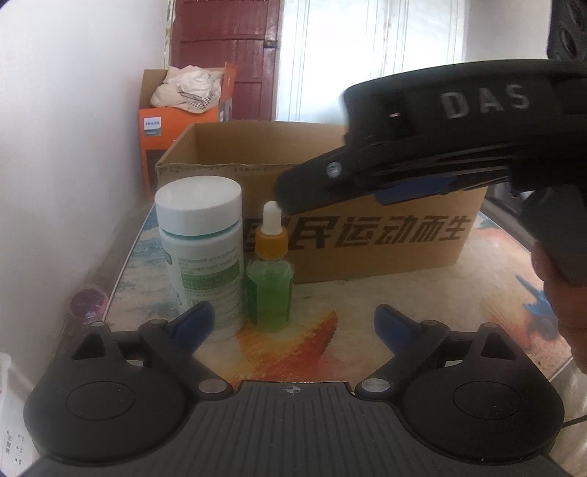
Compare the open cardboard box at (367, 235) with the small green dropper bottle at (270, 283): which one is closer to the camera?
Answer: The small green dropper bottle
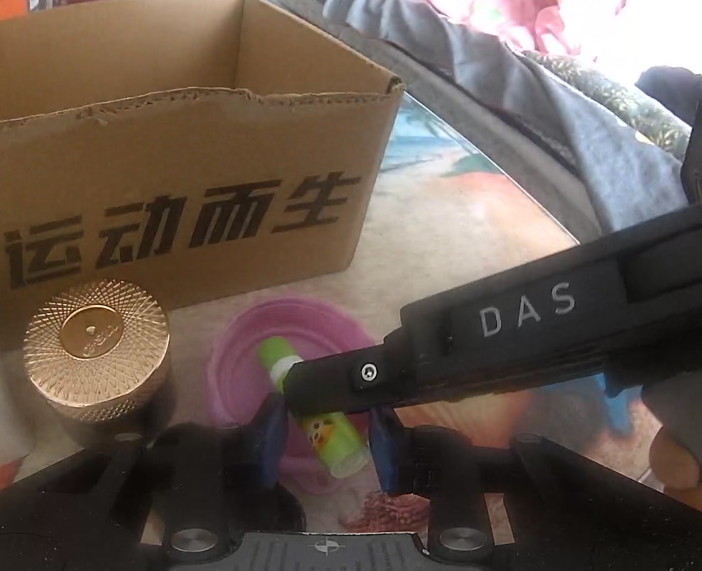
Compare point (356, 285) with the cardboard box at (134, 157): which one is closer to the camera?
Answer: The cardboard box at (134, 157)
